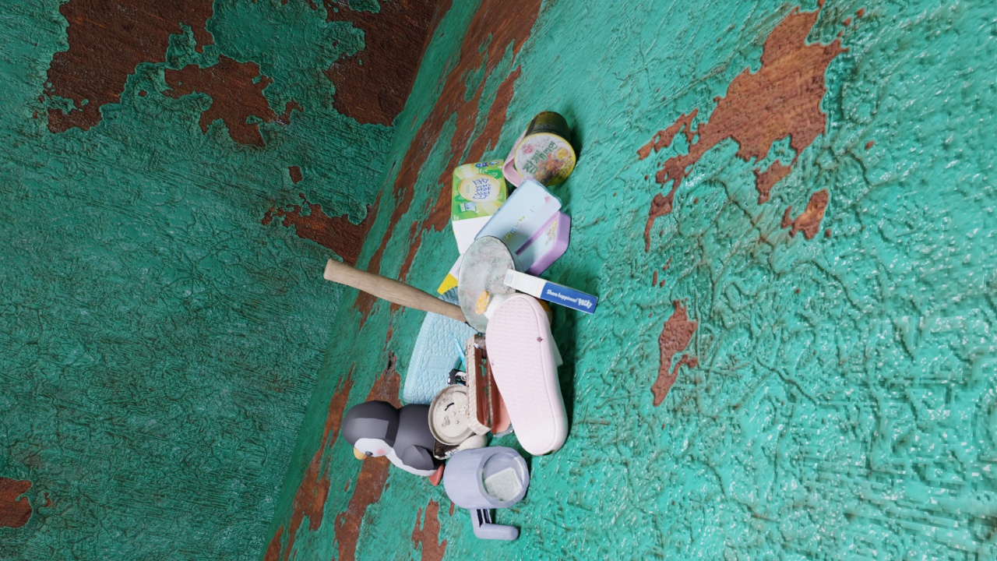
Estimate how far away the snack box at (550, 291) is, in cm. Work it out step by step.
Edge pixels: (504, 276), (596, 307)
Real size across the view ≈ 13.3 cm
Apparent size = √((596 - 504)² + (307 - 276)²) = 97 px
Focal length ≈ 710 px
Depth = focal length · real size / apparent size = 710 · 13.3 / 97 = 97.4 cm
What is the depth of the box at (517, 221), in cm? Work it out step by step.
Edge pixels: (475, 239), (570, 218)
Real size across the view ≈ 15.9 cm
Apparent size = √((570 - 475)² + (239 - 218)²) = 97 px
Depth = focal length · real size / apparent size = 710 · 15.9 / 97 = 116.4 cm
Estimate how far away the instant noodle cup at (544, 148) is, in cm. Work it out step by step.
Edge pixels: (546, 111), (546, 186)
Real size across the view ≈ 12.5 cm
Apparent size = 186 - 111 = 75 px
Depth = focal length · real size / apparent size = 710 · 12.5 / 75 = 118.3 cm
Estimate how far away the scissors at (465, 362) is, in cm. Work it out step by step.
Edge pixels: (452, 334), (488, 402)
Real size across the view ≈ 12.5 cm
Apparent size = √((488 - 452)² + (402 - 334)²) = 77 px
Depth = focal length · real size / apparent size = 710 · 12.5 / 77 = 115.3 cm
